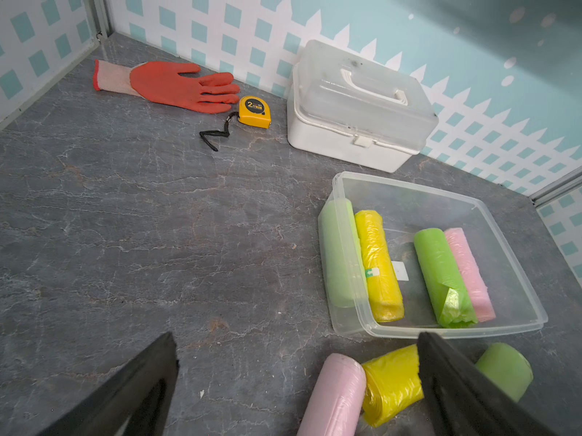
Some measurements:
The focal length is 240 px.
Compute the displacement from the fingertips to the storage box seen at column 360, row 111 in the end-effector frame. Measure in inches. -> Right: 4.3 inches, up: 1.7 inches, forward: 14.6 inches.
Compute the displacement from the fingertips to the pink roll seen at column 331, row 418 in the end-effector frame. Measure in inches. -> Right: 1.3 inches, down: 6.9 inches, forward: 2.3 inches.
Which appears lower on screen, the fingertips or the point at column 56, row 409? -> The point at column 56, row 409.
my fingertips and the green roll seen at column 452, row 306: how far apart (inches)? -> 13.5 inches.
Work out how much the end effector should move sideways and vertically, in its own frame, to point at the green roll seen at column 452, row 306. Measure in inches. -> Right: 8.8 inches, down: 7.1 inches.
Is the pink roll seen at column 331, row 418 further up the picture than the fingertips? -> No.
